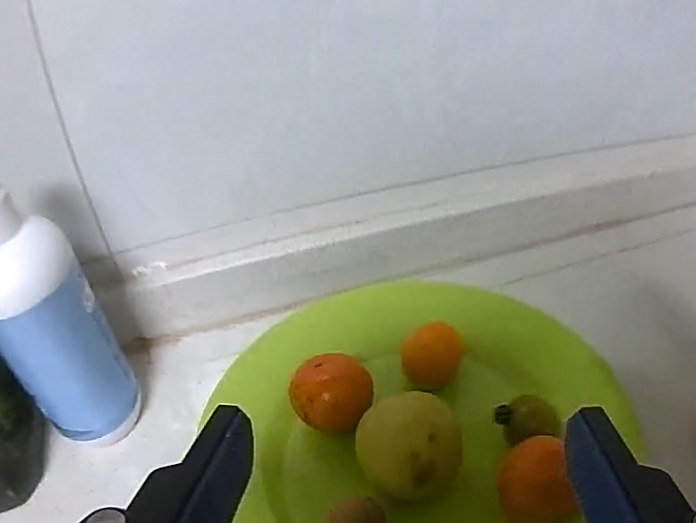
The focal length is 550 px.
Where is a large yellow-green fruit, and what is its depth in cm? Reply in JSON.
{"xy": [407, 438], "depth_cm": 22.0}
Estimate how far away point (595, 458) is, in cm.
9.7
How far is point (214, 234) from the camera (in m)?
0.317
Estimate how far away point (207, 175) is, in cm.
29.3
